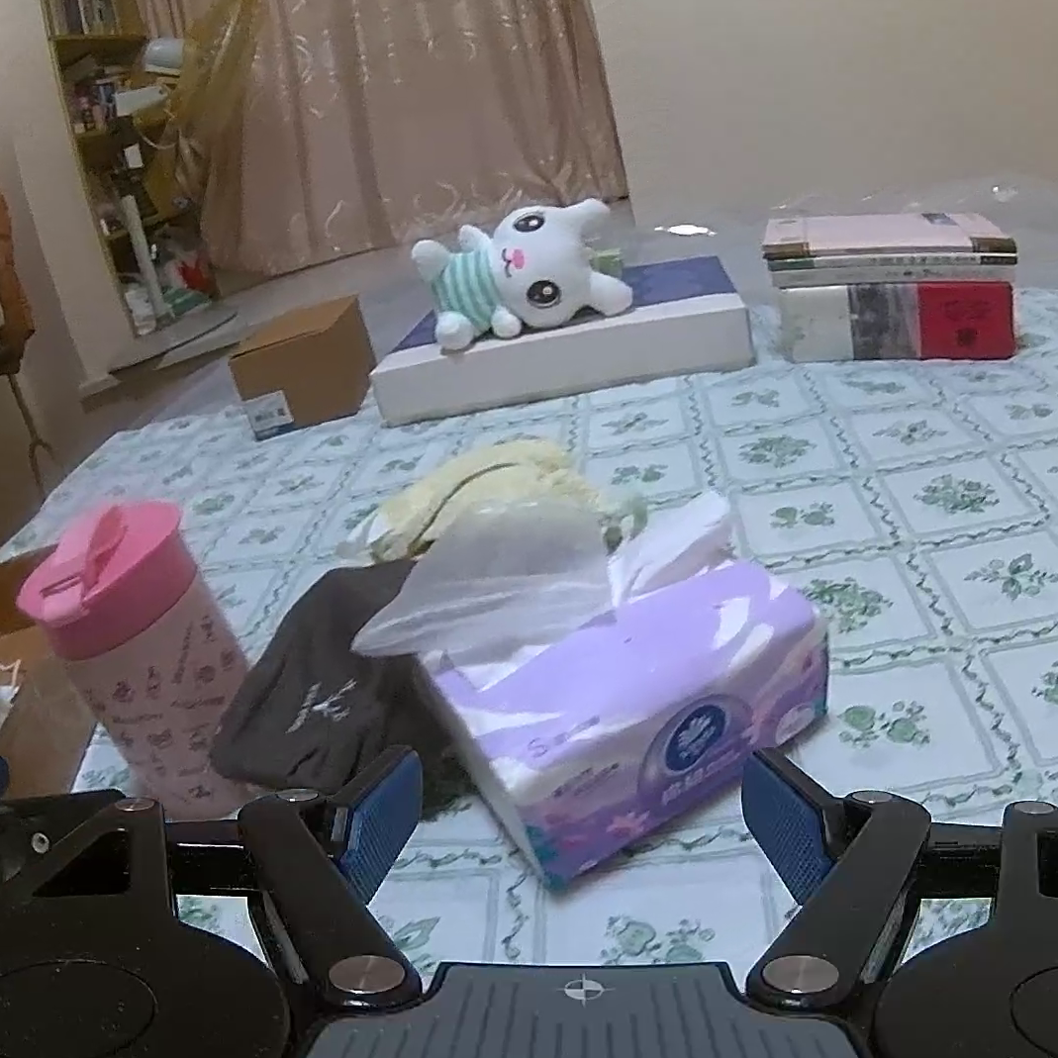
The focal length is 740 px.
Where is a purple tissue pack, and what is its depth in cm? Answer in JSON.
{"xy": [635, 719], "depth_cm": 24.1}
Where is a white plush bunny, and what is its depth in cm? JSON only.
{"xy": [526, 276], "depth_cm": 62.6}
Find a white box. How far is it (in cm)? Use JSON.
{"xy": [680, 335], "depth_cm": 62.9}
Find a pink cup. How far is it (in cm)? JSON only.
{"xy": [125, 607], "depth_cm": 26.6}
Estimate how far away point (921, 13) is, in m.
1.061
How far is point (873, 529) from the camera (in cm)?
40.5
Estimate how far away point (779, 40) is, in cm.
114.1
